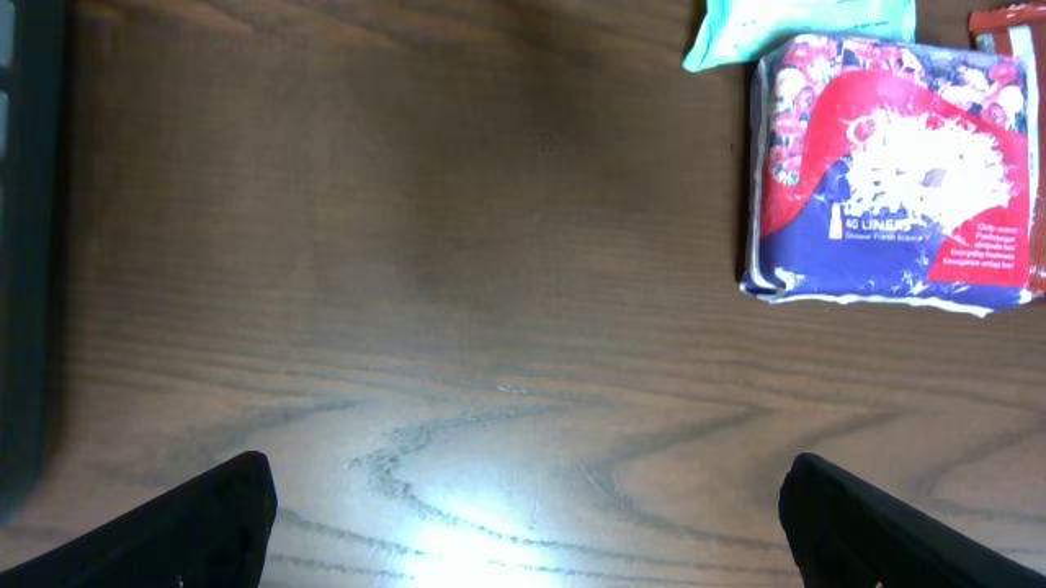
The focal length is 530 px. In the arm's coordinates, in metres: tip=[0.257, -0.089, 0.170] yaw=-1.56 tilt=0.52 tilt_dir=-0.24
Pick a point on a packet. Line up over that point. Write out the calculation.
Packet: at (894, 121)
Where the gripper would land: (475, 374)
Offset right in the image: about 0.185 m
Offset up in the image: about 0.121 m
Image right, in the arm's axes = (cos(yaw), sin(yaw)) = (cos(-1.56), sin(-1.56)) = (0.011, -1.000)
Image up, in the arm's axes = (-sin(yaw), cos(yaw)) = (1.000, 0.011)
Move = offset right * image right + offset up * image up = 0.185 * (0.011, -1.000) + 0.121 * (1.000, 0.011) = (0.123, -0.184) m
Target = tip + move = (0.257, -0.089) + (0.123, -0.184) = (0.380, -0.273) m
Length of the move = sqrt(0.123^2 + (-0.184)^2) = 0.221 m
Already lined up (within 0.02 m)? 0.221 >= 0.02, so no
